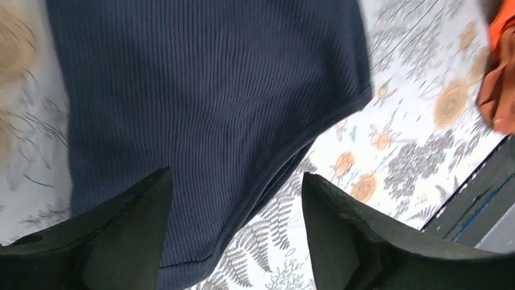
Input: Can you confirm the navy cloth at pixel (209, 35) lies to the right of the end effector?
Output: Nope
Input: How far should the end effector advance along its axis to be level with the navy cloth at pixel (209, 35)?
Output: 0.057 metres
